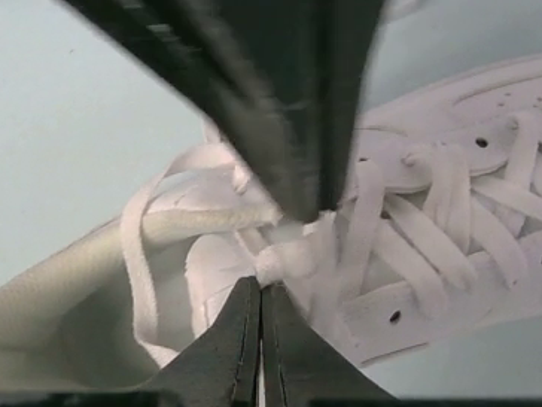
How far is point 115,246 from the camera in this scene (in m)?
0.184

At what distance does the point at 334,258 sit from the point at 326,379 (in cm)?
6.6

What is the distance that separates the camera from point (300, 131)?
3.70 inches

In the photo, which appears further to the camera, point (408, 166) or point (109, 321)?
point (109, 321)

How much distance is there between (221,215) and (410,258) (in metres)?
0.053

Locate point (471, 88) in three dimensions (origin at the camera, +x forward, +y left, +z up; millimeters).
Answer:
(209, -71, 41)

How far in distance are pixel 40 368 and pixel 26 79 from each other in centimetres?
17.7

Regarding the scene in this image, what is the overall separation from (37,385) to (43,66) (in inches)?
7.24

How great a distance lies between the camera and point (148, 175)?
0.286m

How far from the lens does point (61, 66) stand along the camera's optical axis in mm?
308

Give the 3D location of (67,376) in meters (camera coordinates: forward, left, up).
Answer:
(0.208, 0.074, -0.063)

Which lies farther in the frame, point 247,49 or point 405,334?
point 405,334

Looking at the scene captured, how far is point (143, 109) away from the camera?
29.2cm

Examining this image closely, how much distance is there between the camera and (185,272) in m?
0.168

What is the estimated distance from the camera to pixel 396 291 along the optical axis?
15.6cm

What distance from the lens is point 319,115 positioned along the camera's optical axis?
0.094m

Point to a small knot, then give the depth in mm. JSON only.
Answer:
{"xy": [289, 258], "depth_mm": 137}
